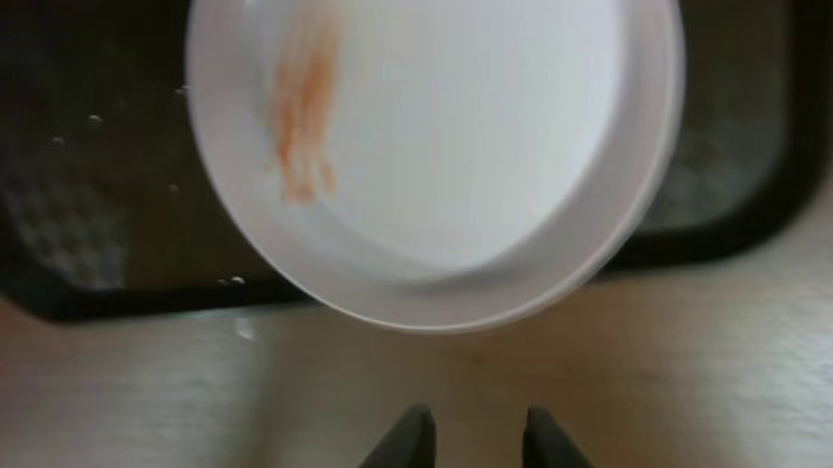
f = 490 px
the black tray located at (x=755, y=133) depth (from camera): 192 mm
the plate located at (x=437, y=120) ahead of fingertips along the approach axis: 143 mm
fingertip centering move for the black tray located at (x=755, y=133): right: 112 mm and up: 34 mm
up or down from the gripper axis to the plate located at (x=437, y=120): up
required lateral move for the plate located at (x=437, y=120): left
